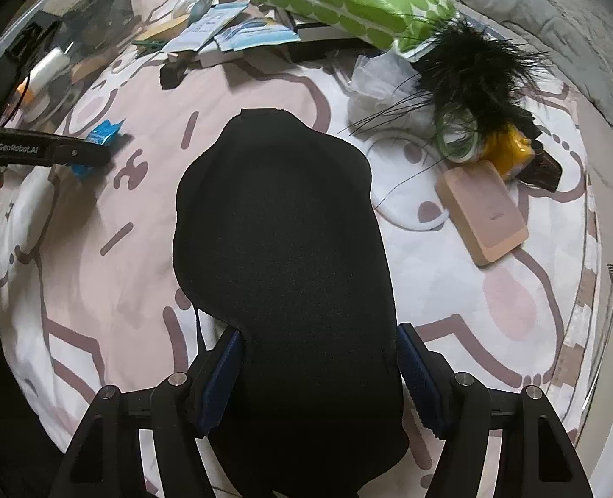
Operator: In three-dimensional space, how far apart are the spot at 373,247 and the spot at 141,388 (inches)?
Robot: 5.7in
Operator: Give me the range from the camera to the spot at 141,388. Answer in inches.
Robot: 4.3in
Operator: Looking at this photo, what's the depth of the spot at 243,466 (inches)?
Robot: 3.4in
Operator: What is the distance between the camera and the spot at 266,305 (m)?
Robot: 0.108m
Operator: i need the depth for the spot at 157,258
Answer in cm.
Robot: 12.9cm
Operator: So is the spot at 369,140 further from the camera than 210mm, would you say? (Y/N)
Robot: N
